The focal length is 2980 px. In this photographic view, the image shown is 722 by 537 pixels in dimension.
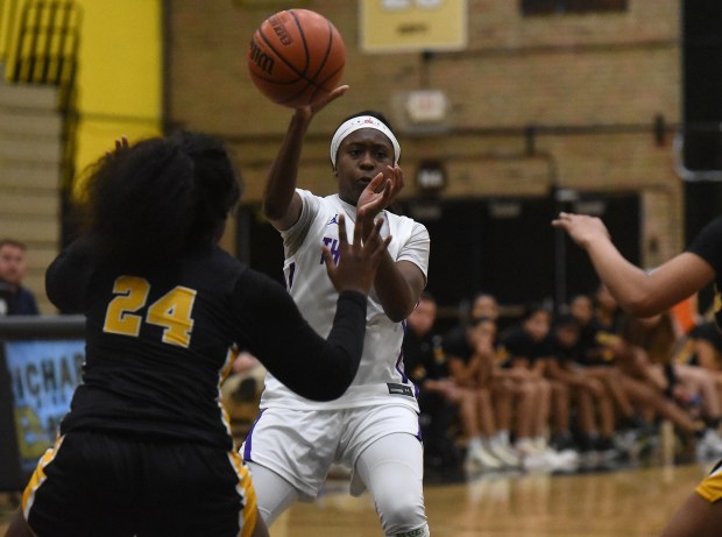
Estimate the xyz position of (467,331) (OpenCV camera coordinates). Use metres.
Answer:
(1.03, 0.61, 28.75)

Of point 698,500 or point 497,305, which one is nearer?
point 698,500

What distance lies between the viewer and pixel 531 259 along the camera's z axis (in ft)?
124

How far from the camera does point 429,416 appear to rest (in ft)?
90.4

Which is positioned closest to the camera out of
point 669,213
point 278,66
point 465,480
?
point 278,66

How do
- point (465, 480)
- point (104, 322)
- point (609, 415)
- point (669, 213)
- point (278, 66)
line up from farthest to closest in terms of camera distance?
point (669, 213) > point (609, 415) > point (465, 480) > point (278, 66) > point (104, 322)

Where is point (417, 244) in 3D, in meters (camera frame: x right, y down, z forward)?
(0.20, -0.09, 10.57)

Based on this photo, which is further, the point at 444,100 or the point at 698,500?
the point at 444,100

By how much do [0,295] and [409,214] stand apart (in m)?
18.0

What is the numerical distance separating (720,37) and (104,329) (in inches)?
1195

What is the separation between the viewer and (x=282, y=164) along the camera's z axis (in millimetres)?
9424

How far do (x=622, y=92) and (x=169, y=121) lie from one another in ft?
20.5

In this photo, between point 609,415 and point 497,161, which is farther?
point 497,161

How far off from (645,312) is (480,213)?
3035cm

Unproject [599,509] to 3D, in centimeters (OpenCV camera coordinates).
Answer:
(166, 169, 2083)

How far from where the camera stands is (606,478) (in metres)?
26.3

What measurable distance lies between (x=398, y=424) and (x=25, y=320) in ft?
28.8

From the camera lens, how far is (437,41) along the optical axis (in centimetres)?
3176

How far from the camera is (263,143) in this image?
39.0m

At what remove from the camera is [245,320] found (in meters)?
7.05

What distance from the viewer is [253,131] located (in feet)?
128

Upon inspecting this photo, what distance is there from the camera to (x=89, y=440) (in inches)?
271

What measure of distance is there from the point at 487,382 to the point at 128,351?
71.3 feet
